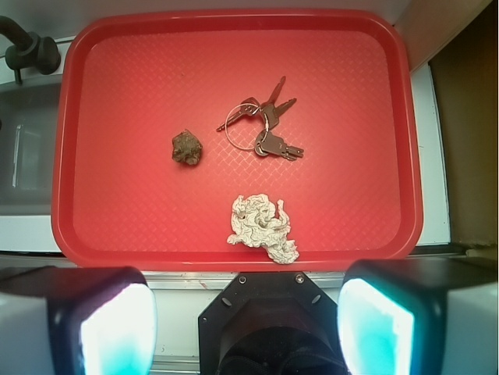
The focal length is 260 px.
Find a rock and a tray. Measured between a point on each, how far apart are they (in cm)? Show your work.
Rock: at (187, 148), depth: about 27.1 cm
Tray: at (78, 233), depth: about 29.1 cm
Difference in the image plane: about 16.3 cm
Depth difference = 29.1 - 27.1 = 2.0 cm
Straight-line distance = sqrt(difference in the image plane^2 + depth difference^2) = sqrt(16.3^2 + 2.0^2) = 16.4 cm
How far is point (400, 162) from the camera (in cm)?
28.9
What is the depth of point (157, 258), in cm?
28.2
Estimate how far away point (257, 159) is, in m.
0.29
